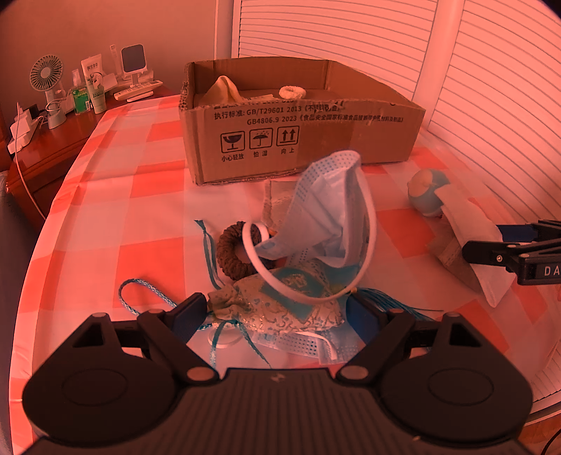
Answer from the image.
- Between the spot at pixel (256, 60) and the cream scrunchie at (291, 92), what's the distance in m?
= 0.090
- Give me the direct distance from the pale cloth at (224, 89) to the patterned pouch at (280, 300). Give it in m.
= 0.282
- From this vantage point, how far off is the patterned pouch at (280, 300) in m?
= 0.135
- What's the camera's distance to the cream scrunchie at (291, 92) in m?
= 0.353
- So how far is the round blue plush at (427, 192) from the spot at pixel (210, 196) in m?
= 0.197
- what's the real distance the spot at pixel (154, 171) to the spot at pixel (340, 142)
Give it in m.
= 0.192
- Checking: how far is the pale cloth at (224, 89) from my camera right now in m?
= 0.293
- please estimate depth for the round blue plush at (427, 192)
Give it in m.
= 0.206
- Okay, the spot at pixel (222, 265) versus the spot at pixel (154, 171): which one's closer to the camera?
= spot at pixel (222, 265)
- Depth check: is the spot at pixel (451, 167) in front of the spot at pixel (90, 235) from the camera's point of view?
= Nope.
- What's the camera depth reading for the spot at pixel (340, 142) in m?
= 0.237
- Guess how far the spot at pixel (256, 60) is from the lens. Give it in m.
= 0.358
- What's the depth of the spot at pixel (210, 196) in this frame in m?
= 0.228
